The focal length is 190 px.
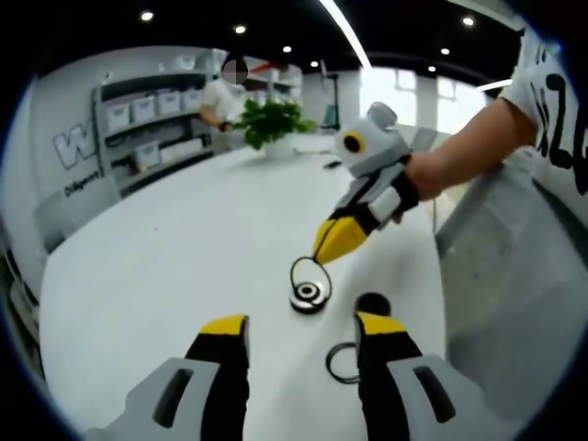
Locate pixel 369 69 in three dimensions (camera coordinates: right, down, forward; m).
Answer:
(1.790, -3.931, 3.505)

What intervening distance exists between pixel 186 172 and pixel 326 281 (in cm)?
98.6

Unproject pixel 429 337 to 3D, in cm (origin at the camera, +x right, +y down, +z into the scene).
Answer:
(14.6, 12.5, 15.4)

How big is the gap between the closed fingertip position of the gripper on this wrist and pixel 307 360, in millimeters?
84

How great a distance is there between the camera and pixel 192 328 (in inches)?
7.25

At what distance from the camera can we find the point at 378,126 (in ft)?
0.605

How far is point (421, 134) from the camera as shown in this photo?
0.865m

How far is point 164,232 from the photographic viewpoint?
1.233ft

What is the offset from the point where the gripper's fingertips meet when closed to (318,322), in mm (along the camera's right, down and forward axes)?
(18, 48, 81)

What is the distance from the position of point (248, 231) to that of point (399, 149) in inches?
11.39

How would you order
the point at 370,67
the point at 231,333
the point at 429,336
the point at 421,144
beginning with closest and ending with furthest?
the point at 231,333, the point at 429,336, the point at 421,144, the point at 370,67

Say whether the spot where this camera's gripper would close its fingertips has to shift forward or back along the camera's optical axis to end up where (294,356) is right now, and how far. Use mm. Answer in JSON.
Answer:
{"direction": "forward", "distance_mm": 47}

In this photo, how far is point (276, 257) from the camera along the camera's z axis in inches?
11.58

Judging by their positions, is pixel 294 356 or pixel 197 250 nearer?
pixel 294 356

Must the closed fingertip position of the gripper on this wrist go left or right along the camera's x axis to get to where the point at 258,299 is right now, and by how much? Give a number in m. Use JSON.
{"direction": "left", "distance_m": 0.053}

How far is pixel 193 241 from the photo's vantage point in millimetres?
342

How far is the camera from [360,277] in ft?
0.815

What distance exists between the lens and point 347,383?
0.132m

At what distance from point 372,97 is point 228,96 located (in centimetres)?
403.0

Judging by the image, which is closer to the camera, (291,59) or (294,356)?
(294,356)

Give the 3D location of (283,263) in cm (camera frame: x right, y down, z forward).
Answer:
(-2.2, 5.6, 28.4)

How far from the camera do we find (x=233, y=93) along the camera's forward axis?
1.349 meters

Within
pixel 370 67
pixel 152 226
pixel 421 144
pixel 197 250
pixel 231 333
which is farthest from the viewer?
pixel 370 67

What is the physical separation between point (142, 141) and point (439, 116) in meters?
5.805

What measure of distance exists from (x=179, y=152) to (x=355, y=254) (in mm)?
2531

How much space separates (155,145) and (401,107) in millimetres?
4967

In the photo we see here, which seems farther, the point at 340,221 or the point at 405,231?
the point at 405,231
